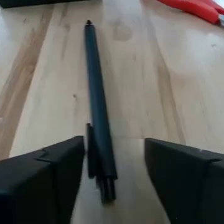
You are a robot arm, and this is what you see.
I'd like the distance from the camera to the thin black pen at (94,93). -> 11.4cm.
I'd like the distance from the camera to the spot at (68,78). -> 12.4cm.
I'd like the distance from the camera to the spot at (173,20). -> 17.2cm.
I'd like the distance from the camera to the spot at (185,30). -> 16.6cm.
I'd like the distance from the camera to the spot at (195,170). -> 6.8cm.
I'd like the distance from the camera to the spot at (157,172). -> 9.1cm.
